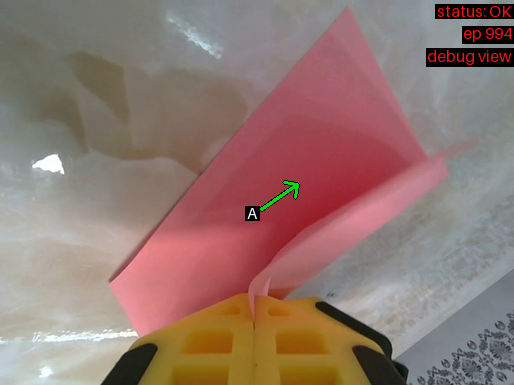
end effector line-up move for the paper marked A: right 1.5 centimeters, up 2.8 centimeters
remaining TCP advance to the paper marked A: 3.0 centimeters
